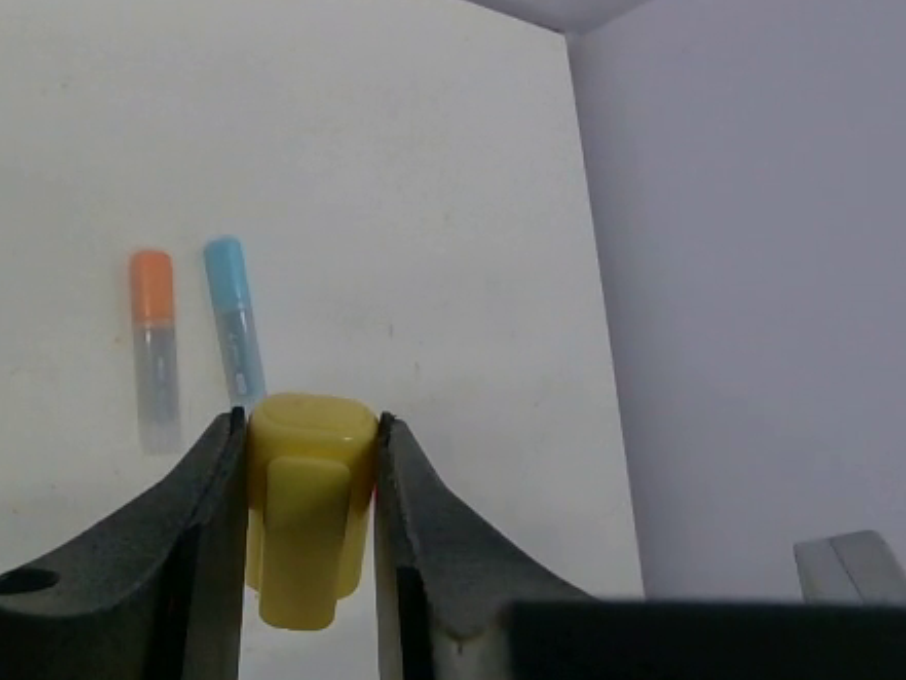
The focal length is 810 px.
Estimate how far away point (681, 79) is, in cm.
76.2
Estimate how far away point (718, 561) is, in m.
0.76
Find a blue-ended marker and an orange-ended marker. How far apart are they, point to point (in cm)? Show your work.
Blue-ended marker: at (235, 319), depth ~ 50.6 cm
Orange-ended marker: at (153, 344), depth ~ 47.0 cm
Difference across the image ~ 4.6 cm
Depth difference = 50.6 - 47.0 = 3.6 cm
Distance = sqrt(difference across the image**2 + depth difference**2) = sqrt(4.6**2 + 3.6**2) = 5.8 cm
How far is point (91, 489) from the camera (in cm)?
44.9
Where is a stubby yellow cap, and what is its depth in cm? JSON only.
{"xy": [307, 529], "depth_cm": 14.4}
